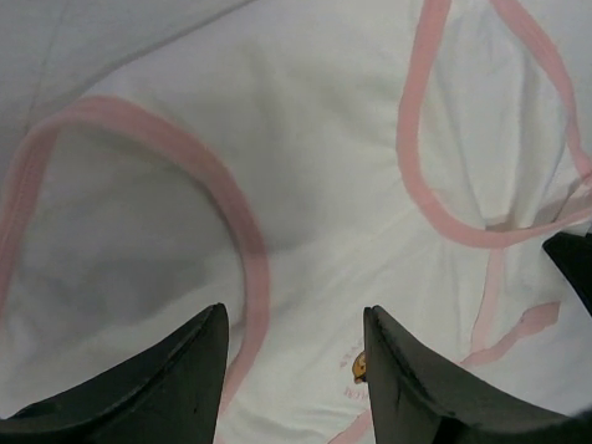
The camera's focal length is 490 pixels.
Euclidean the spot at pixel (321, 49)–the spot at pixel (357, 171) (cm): 5
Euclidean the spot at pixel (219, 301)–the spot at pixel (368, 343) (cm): 6
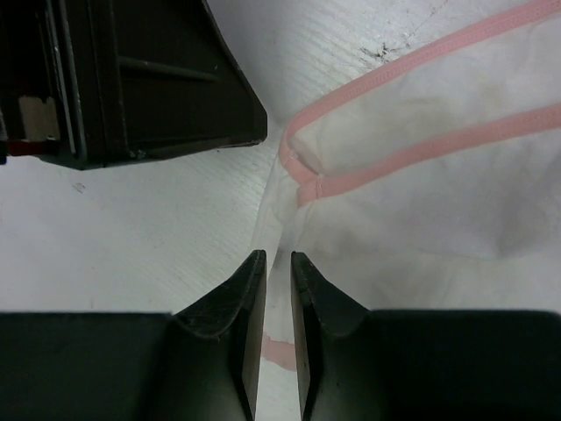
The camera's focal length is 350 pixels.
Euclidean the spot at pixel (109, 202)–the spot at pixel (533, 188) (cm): 22
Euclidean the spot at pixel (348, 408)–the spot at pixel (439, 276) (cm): 13
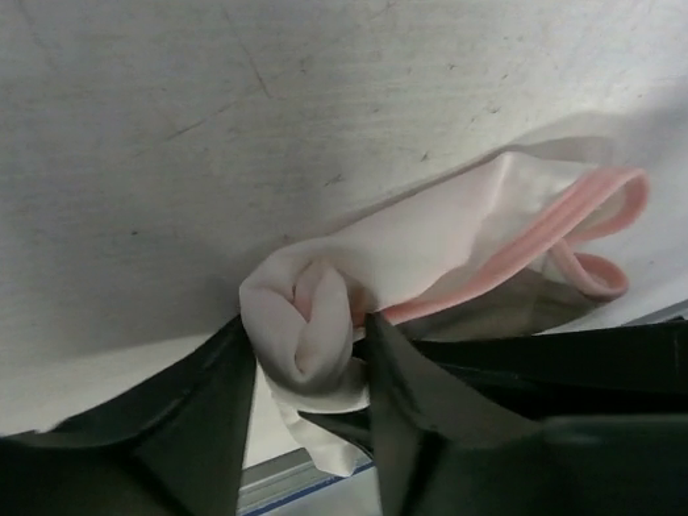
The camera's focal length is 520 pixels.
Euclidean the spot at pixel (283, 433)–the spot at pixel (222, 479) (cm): 14
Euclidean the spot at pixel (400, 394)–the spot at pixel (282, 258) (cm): 5
